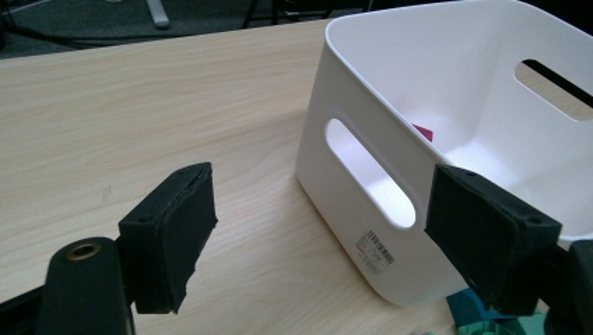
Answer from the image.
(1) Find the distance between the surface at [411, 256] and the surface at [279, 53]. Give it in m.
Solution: 0.343 m.
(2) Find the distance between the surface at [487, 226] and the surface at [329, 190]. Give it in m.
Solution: 0.166 m.
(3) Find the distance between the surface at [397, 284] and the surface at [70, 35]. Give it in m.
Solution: 1.745 m.
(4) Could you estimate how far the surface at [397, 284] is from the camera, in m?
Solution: 0.205 m.
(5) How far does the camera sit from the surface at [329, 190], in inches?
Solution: 9.2 in.
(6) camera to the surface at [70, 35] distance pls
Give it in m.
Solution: 1.377 m.
